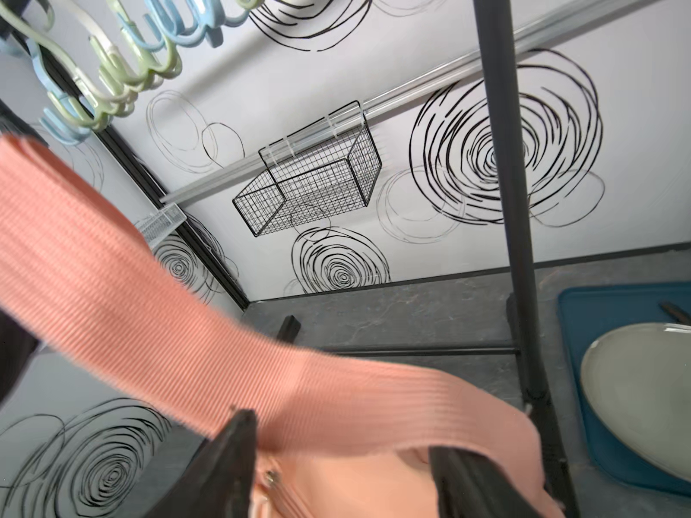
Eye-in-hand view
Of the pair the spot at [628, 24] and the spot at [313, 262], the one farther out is the spot at [313, 262].
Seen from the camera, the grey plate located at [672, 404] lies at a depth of 14.8 in.
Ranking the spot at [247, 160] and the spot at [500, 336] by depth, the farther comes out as the spot at [247, 160].
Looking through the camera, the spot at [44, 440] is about 23.8 in away.
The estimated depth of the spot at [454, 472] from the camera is 3.0 in.
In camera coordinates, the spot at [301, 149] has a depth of 24.6 in.
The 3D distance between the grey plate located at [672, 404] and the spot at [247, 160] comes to 32.5 in.
